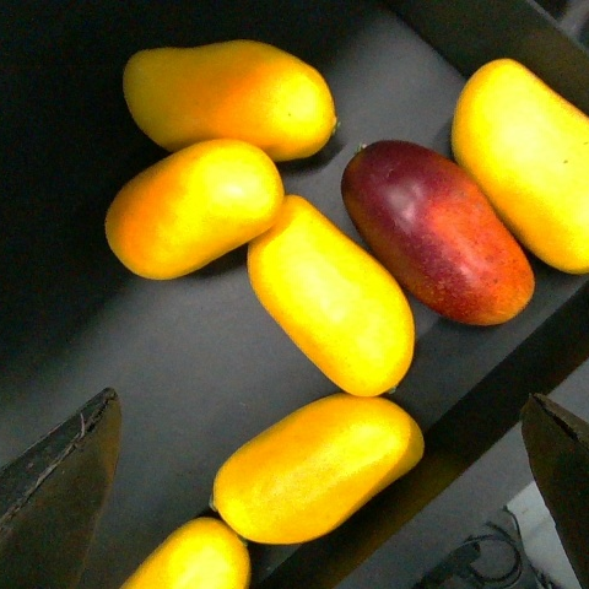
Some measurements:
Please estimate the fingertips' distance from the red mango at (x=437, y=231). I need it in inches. 6 in
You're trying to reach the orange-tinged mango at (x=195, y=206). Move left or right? left
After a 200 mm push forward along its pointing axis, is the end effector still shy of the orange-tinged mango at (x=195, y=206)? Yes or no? no
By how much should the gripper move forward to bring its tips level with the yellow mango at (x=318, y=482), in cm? 9 cm
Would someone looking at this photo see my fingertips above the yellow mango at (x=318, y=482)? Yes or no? yes
